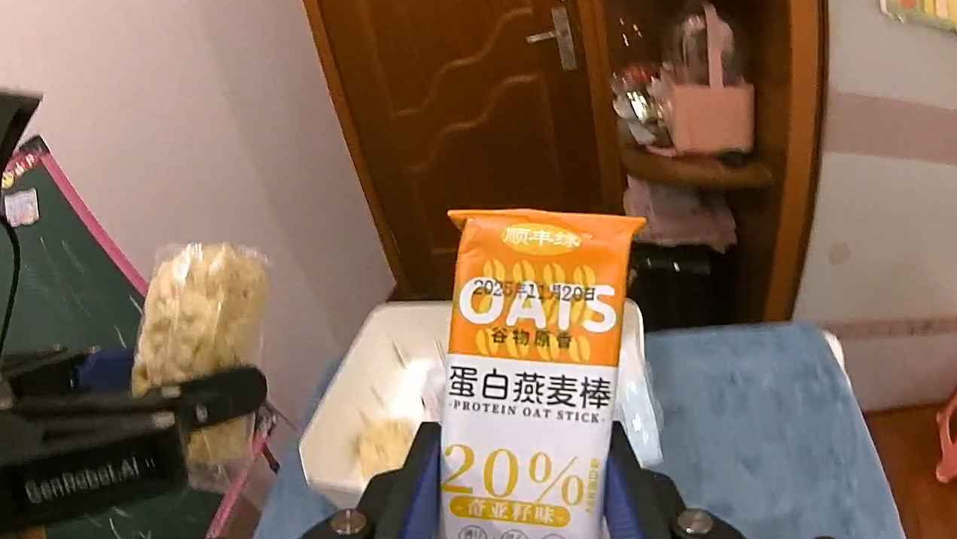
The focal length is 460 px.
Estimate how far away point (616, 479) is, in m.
0.093
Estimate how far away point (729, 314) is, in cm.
119.0
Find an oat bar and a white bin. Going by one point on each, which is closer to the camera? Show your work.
Oat bar: pixel (534, 397), depth ~ 10.3 cm
White bin: pixel (338, 420), depth ~ 45.4 cm
Comparison: 10.3 < 45.4
Closer to the camera: oat bar
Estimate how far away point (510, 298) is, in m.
0.104
